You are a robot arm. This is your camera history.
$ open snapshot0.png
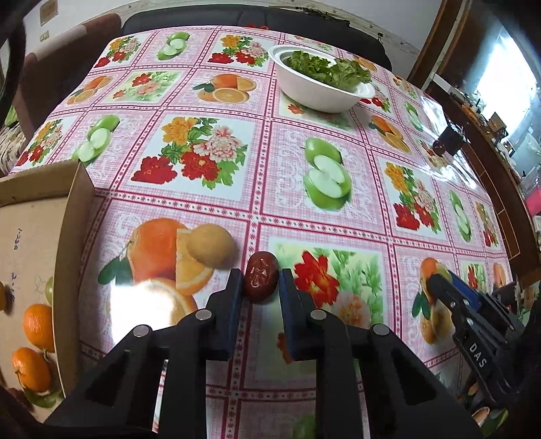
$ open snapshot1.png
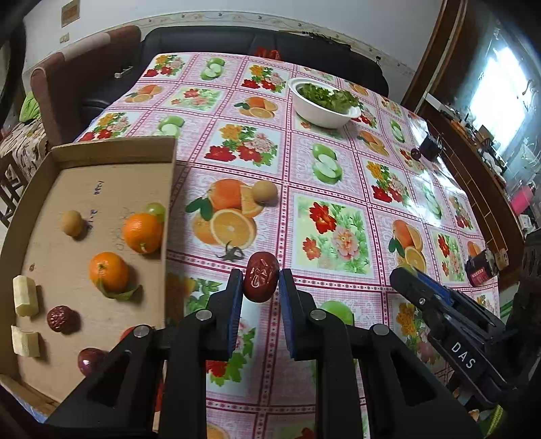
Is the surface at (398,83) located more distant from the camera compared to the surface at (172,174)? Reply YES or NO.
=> YES
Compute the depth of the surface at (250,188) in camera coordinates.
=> roughly 0.239 meters
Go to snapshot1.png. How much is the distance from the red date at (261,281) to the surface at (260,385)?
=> roughly 0.096 meters
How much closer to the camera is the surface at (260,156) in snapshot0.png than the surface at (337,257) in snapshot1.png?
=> 0.029 meters
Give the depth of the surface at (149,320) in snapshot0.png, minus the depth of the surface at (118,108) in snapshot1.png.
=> -0.184 meters
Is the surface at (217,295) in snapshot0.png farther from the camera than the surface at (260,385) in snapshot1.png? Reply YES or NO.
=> NO
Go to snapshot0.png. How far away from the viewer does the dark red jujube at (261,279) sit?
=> roughly 0.115 meters
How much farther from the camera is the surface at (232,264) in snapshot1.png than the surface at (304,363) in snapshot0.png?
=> 0.078 meters
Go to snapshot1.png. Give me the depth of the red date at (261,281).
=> roughly 0.115 meters
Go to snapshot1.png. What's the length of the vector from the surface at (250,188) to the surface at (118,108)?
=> roughly 0.322 meters
